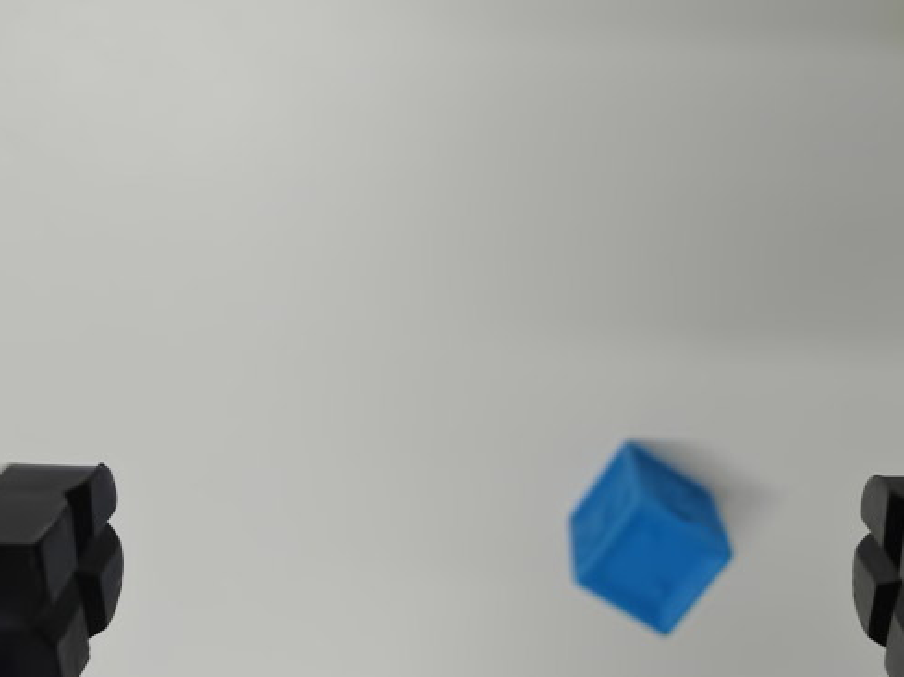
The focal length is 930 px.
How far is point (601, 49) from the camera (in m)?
0.417
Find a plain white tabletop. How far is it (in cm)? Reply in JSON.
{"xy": [365, 172], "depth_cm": 43.3}
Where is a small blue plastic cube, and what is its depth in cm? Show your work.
Pixel: (649, 537)
Endpoints: (582, 496), (712, 582)
Size in the image = √((712 − 582)² + (582 − 496)²) = 156 px
Real size ≈ 7.4 cm
Distance = focal length × real size ÷ size in the image = 930 × 7.4 ÷ 156 = 44.1 cm
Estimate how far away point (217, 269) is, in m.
0.447
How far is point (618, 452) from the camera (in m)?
0.473
